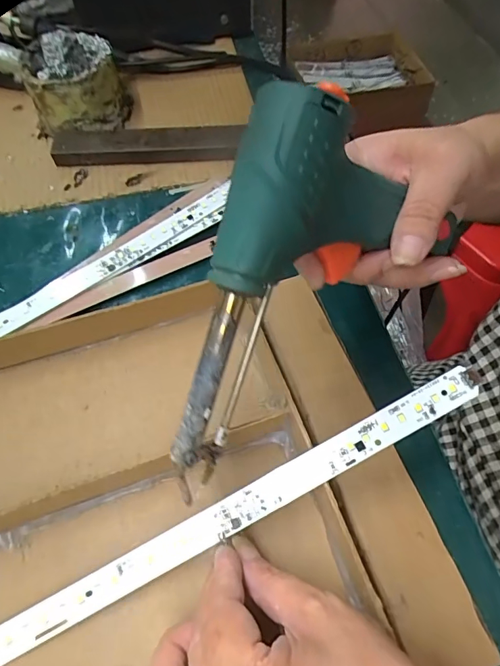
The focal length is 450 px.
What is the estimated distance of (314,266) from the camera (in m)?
0.224

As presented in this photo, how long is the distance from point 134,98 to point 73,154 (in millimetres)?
100

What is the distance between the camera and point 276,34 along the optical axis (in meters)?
1.773

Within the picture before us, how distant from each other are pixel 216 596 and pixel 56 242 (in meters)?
0.296

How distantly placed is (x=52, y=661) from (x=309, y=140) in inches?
10.80

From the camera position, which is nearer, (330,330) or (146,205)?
(330,330)

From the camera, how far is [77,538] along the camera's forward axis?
9.95 inches

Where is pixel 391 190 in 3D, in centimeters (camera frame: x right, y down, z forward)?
(7.1, -7.1, 22.4)

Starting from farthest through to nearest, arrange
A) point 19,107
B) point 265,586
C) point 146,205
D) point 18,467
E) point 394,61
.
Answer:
point 394,61
point 19,107
point 146,205
point 18,467
point 265,586

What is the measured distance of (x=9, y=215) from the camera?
14.98 inches

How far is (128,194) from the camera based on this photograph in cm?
39.2

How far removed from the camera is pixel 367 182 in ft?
0.691

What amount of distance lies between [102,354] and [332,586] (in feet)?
0.671

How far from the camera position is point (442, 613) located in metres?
0.229

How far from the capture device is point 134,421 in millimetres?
286

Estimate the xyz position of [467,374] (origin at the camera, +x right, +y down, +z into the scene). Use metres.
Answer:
(0.111, 0.021, 0.229)

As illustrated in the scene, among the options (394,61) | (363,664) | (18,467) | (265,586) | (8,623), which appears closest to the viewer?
(363,664)

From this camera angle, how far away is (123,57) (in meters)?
0.450

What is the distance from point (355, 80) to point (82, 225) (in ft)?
3.647

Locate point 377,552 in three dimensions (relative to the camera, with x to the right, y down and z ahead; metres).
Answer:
(0.070, 0.121, 0.246)

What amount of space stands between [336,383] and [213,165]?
0.229 m

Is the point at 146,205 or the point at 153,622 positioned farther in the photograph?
the point at 146,205

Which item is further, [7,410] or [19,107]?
[19,107]
